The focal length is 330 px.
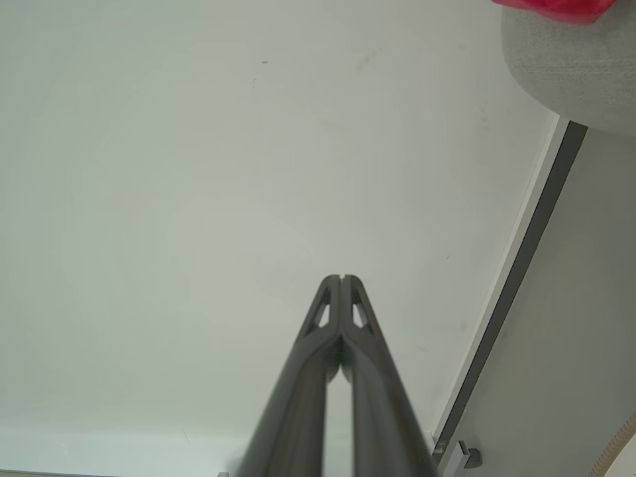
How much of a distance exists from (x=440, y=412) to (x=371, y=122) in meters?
0.86

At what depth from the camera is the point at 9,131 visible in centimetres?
58.3

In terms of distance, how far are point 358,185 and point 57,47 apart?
0.52 m

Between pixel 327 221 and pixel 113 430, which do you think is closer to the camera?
pixel 327 221

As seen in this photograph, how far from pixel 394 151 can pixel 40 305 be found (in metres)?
0.83

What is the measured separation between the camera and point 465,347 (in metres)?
0.81

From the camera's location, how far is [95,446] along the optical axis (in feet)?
3.19

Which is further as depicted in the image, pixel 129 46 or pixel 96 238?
pixel 96 238

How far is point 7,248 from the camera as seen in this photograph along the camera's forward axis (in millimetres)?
678

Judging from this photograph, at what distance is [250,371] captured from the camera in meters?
0.84

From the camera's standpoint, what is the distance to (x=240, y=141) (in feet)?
1.95

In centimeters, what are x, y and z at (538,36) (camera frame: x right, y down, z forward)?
(17.5, -16.3, 25.1)

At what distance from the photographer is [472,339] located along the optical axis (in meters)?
0.79

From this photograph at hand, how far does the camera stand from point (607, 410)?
45.7 cm

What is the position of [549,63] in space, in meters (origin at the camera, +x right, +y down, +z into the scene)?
(0.185, -0.141, 0.250)

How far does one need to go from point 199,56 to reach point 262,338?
23.25 inches

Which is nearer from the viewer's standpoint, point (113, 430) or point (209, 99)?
point (209, 99)

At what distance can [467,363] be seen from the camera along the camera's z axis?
819 mm

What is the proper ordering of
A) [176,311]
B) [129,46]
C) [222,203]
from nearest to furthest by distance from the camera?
[129,46] < [222,203] < [176,311]

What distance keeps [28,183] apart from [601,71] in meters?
0.83

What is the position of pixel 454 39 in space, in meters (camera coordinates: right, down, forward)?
(0.217, -0.317, 0.517)

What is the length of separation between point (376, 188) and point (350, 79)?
0.628 feet

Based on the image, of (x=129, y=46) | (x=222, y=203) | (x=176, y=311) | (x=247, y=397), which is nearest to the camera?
(x=129, y=46)
